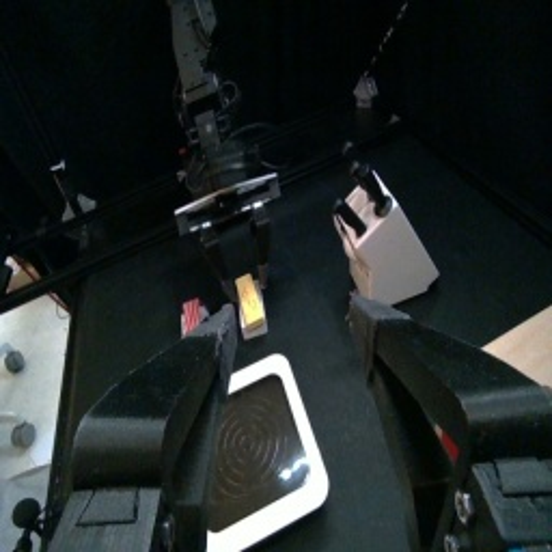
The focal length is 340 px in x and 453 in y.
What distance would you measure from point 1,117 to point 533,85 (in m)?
1.062

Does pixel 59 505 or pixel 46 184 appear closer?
pixel 59 505

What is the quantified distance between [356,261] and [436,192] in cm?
28.6

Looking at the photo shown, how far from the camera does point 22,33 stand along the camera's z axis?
719mm

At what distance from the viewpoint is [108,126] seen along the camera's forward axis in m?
0.839

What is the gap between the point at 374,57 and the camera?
0.873 metres

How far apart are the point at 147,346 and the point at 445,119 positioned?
667 millimetres

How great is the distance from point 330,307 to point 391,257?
11.2 cm

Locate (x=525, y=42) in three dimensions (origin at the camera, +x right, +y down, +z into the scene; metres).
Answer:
(0.374, -0.263, 0.507)

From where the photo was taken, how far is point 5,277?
2.451ft

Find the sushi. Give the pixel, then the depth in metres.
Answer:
(253, 305), 0.508 metres

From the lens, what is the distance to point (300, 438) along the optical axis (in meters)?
0.389

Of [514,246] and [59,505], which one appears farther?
[514,246]

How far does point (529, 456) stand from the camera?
0.233ft

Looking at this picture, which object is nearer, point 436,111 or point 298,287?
point 298,287

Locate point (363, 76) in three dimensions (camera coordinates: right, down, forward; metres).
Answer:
(0.230, -0.398, 0.906)

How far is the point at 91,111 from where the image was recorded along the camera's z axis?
814 millimetres

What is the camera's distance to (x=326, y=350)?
0.477 meters
